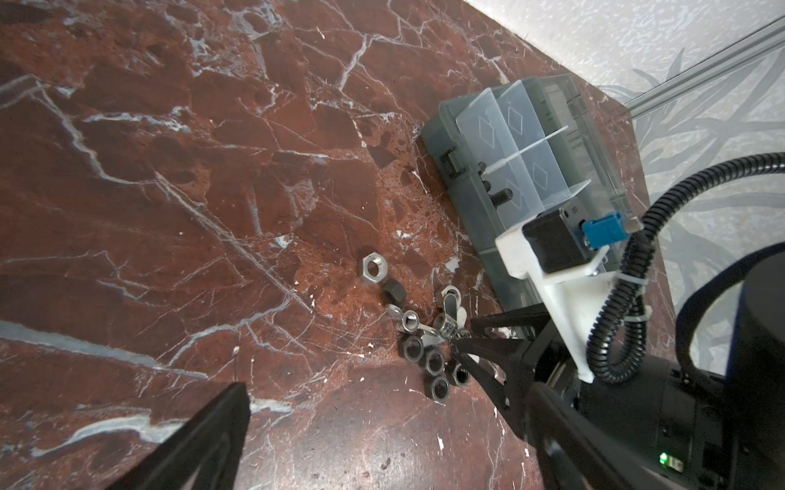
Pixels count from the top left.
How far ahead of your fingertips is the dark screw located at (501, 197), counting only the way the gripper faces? 23.7 centimeters.
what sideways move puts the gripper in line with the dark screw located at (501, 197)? 12.8 centimeters to the right.
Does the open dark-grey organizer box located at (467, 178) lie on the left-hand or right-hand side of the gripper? Right.
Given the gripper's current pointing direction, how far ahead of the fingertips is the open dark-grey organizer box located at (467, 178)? 21.2 centimeters.
